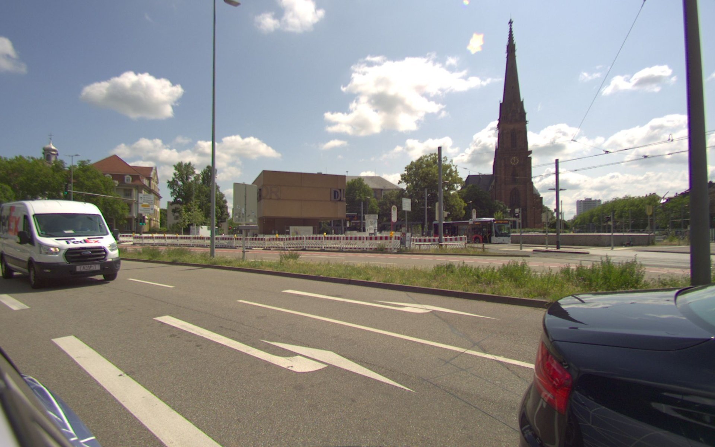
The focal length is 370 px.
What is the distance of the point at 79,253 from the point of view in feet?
33.5

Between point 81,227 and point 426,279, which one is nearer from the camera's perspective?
point 426,279

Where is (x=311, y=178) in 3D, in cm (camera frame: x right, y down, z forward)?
(-436, -456, 3993)

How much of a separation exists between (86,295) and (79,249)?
2.43 meters

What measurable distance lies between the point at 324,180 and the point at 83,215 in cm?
2968

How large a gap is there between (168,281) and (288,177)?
2889 cm

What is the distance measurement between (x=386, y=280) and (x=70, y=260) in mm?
8722

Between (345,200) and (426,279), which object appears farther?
(345,200)

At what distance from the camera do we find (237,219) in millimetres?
15151

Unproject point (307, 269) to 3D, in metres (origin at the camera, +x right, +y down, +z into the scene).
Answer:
(-1.37, 1.42, 11.48)

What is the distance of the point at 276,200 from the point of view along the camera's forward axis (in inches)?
1519

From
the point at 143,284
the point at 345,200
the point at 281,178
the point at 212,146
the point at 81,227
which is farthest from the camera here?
the point at 345,200

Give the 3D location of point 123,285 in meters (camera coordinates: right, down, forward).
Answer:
(-6.34, 1.70, 10.30)

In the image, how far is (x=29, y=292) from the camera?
925 cm

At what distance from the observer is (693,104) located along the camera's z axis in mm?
6812

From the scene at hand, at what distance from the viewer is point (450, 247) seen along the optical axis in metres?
26.4

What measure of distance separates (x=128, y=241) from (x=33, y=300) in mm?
46694

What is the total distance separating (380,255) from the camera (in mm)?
22329

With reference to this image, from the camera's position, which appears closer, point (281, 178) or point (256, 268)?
point (256, 268)

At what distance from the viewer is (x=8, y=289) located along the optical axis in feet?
32.6

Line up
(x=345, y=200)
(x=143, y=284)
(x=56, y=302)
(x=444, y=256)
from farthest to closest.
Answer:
(x=345, y=200), (x=444, y=256), (x=143, y=284), (x=56, y=302)

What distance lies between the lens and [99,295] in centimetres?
858

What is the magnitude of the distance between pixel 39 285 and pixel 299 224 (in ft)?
107
